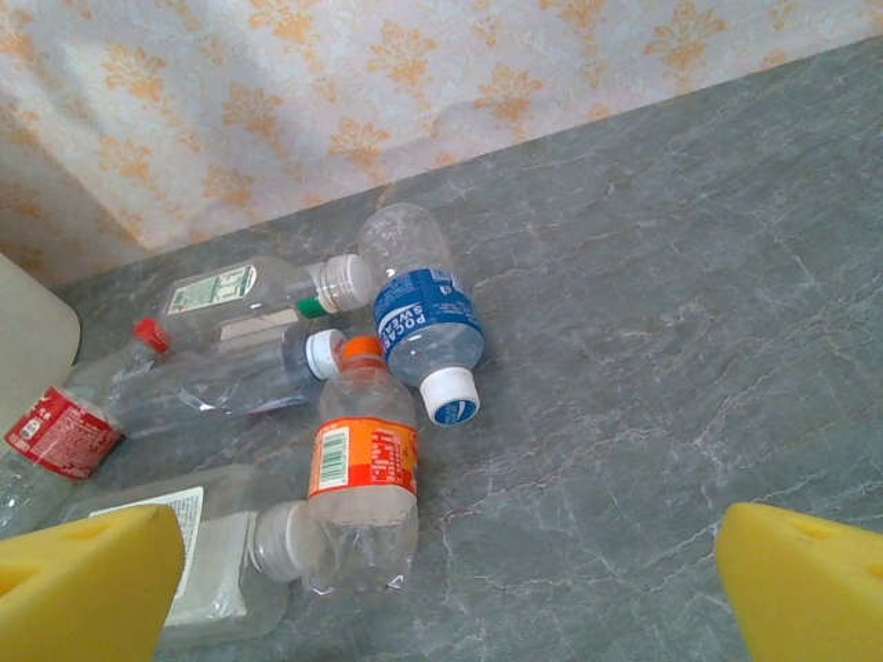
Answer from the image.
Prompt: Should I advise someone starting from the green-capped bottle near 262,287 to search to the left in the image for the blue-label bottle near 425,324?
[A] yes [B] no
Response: [B]

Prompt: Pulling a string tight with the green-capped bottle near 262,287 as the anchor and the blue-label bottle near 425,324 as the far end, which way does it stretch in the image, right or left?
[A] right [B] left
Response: [A]

